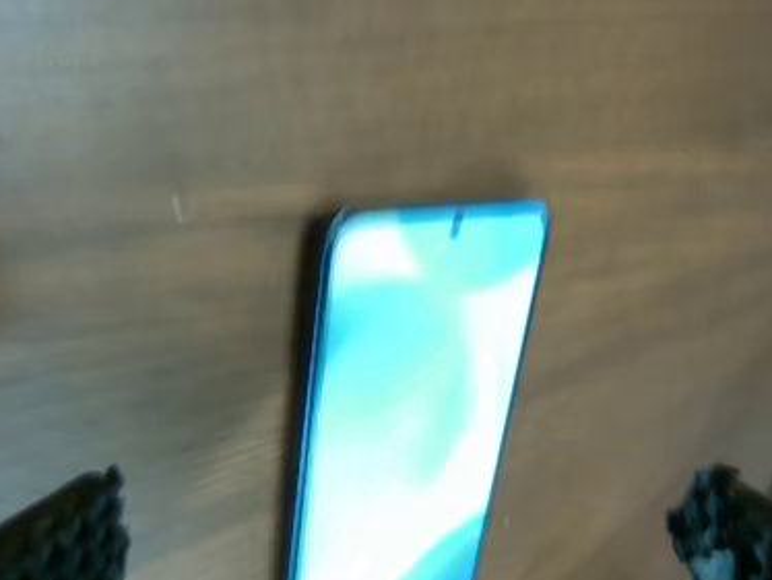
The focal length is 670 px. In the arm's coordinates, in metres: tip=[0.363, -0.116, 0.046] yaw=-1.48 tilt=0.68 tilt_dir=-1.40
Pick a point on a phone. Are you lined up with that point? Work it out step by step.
Phone: pixel (428, 269)
Going straight down, the gripper lands at: (208, 358)
Offset right in the picture ≈ 0.054 m
Offset up in the picture ≈ 0.007 m
Picture right, in the arm's axes = (cos(yaw), sin(yaw)) = (cos(-1.48), sin(-1.48)) = (0.091, -0.996)
Picture up, in the arm's axes = (-sin(yaw), cos(yaw)) = (0.996, 0.091)
Move = offset right · picture right + offset up · picture up = 0.054 · (0.091, -0.996) + 0.007 · (0.996, 0.091) = (0.012, -0.053) m
Goal = tip + move = (0.363, -0.116) + (0.012, -0.053) = (0.375, -0.169) m
Distance to move = √(0.012² + (-0.053)²) = 0.054 m
Lined up (within 0.02 m)? 0.054 ≥ 0.02, so no
